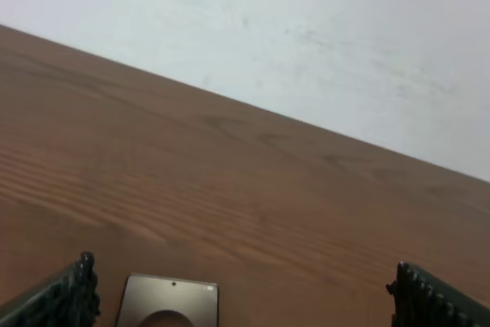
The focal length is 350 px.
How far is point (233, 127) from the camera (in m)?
0.54
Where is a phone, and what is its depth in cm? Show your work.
Position in the image: (167, 321)
Edges: (118, 312), (217, 315)
Span in the image = √((217 - 118)² + (315 - 312)²) = 99 px
Real span ≈ 7.5 cm
Depth = focal length × real span / span in the image = 350 × 7.5 / 99 = 26.5 cm
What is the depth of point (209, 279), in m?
0.31
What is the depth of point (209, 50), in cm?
57.3
